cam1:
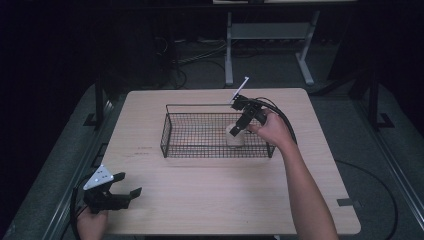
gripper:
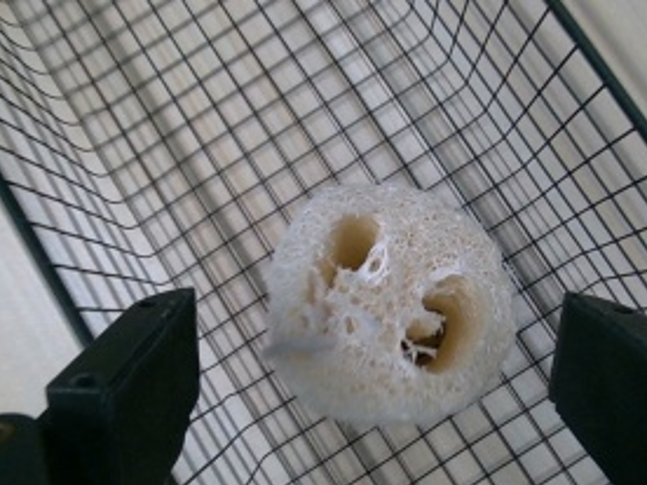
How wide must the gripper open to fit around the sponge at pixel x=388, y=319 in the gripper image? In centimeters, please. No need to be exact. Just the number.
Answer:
6
